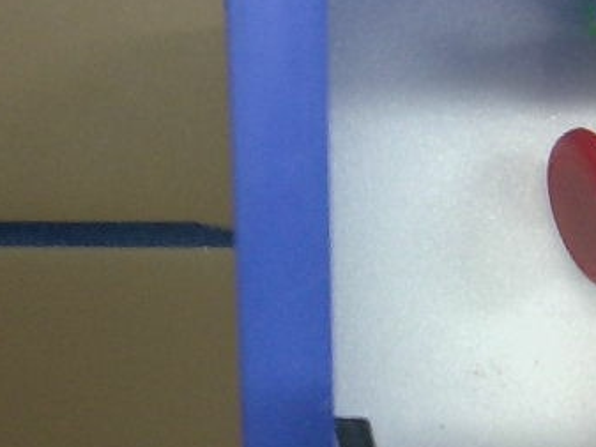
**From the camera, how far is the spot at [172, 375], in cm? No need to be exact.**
31

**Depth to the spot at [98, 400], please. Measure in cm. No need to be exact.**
32

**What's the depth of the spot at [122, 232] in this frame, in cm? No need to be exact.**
30

